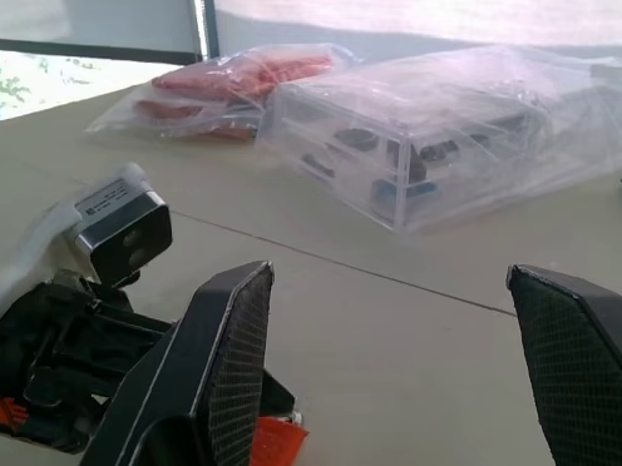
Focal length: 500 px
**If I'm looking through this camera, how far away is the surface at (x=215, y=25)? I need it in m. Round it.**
Roughly 1.09m

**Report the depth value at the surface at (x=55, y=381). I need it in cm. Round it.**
Roughly 18cm

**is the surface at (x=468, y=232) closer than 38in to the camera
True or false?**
True

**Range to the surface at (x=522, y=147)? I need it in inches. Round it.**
Roughly 19in

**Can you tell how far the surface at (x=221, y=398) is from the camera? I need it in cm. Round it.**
Roughly 6cm

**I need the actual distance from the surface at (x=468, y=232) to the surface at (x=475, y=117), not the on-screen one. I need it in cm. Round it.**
Roughly 11cm

